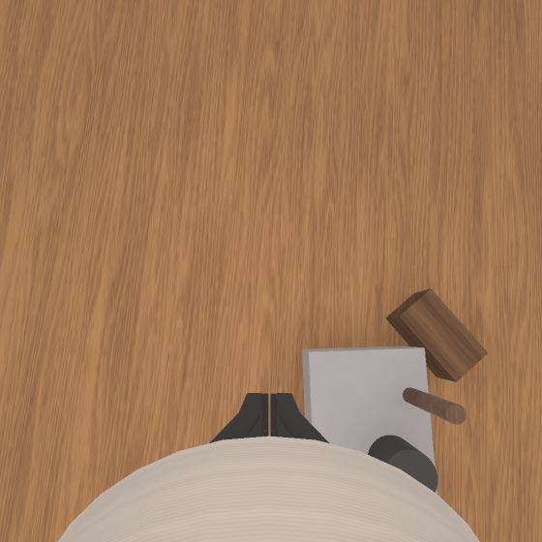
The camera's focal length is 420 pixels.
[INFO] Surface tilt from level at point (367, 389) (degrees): 0
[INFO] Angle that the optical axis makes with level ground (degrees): 81
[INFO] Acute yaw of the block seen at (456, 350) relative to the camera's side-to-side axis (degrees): 50
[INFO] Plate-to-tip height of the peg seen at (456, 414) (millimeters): 65
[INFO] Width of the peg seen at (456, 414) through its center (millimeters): 10
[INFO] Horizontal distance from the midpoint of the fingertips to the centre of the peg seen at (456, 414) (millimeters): 93
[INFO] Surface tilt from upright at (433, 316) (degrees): 90
